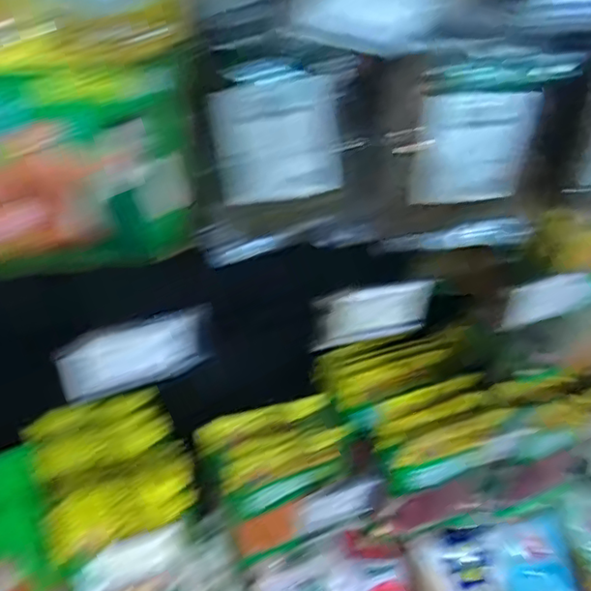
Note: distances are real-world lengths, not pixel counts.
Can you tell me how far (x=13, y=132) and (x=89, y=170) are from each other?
5.0cm

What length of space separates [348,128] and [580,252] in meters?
0.334

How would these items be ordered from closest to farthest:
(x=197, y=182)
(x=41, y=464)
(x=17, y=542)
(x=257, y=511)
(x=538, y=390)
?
1. (x=197, y=182)
2. (x=17, y=542)
3. (x=41, y=464)
4. (x=257, y=511)
5. (x=538, y=390)

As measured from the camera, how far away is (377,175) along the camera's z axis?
0.550 metres

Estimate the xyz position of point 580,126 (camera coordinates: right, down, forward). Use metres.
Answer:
(0.265, -0.155, 0.579)

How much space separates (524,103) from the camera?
0.488 metres

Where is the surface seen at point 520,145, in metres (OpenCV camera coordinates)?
(0.188, -0.123, 0.519)

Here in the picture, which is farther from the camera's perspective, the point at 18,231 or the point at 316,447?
the point at 316,447

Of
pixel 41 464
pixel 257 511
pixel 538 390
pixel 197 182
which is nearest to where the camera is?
pixel 197 182

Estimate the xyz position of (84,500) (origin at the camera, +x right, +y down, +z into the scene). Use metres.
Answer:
(-0.207, 0.203, 0.602)

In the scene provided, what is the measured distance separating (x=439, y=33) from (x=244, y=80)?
154 mm

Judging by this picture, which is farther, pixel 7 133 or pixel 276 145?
pixel 276 145

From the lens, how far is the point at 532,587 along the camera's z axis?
1.051 m

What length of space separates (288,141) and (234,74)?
0.204 feet

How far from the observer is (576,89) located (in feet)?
1.784

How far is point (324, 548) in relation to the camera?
96.2 cm

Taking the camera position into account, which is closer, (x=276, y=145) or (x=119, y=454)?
(x=276, y=145)

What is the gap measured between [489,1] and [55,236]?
0.354 meters

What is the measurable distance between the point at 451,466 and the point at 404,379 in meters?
0.153

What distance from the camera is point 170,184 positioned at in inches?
18.59

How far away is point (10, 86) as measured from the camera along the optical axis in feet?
1.311

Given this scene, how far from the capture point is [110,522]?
597mm

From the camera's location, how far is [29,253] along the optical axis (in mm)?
456
